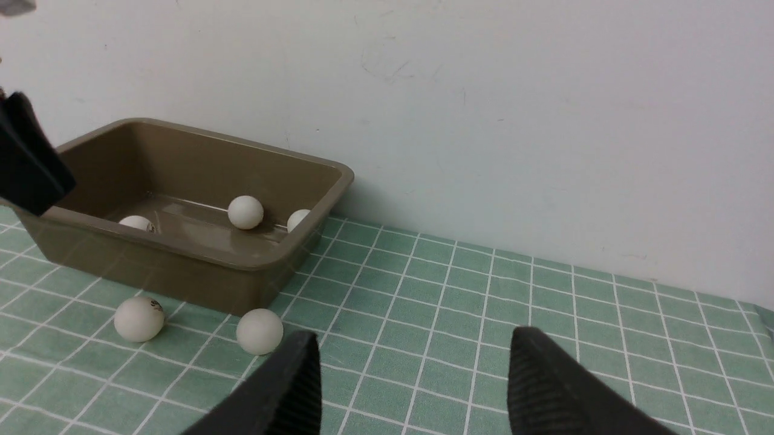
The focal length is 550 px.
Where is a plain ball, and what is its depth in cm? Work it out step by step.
Location: (259, 328)
Endpoints: (243, 348), (276, 315)
Apparent size = √((276 − 243)² + (348 − 315)²) = 47 px
Physical size ≈ 3.9 cm
Depth = focal length × physical size / apparent size = 550 × 3.9 / 47 = 45.6 cm
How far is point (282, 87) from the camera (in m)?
0.646
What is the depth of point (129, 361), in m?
0.471
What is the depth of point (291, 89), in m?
0.645
